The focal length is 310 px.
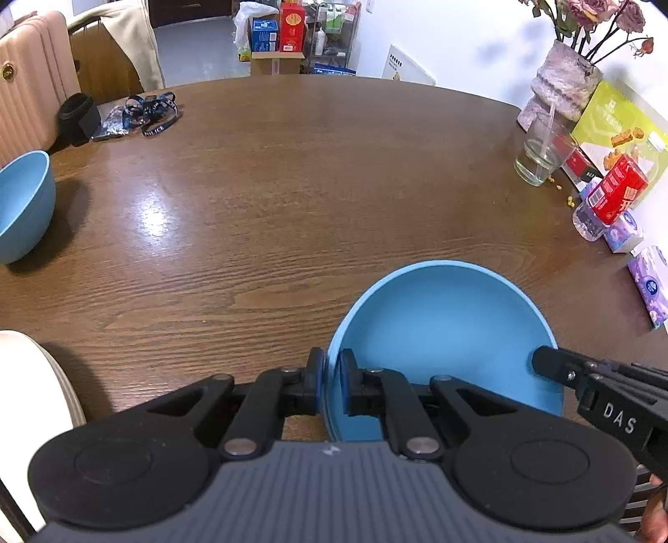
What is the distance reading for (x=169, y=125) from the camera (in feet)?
1.230

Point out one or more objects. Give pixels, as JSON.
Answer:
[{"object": "cream plate", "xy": [37, 397]}]

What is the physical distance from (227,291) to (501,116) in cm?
68.9

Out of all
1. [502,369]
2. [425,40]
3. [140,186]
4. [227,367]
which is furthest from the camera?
[425,40]

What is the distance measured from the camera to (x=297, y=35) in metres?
1.368

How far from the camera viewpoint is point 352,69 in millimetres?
1659

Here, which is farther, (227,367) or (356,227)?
(356,227)

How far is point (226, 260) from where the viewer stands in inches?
10.97

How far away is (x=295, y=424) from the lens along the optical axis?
8.51 inches

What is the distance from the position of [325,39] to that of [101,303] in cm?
203.5

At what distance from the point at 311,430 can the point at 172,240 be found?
0.219 metres

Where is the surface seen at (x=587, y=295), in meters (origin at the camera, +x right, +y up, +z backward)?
(0.363, -0.024, -0.337)

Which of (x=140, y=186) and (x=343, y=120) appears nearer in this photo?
(x=140, y=186)

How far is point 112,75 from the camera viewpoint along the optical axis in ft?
1.452

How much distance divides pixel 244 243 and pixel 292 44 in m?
1.733

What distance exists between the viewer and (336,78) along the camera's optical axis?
0.507m

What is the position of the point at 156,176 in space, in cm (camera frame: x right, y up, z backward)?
(-21.4, 12.3, -32.1)

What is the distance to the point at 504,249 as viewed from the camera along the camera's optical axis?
0.344 metres
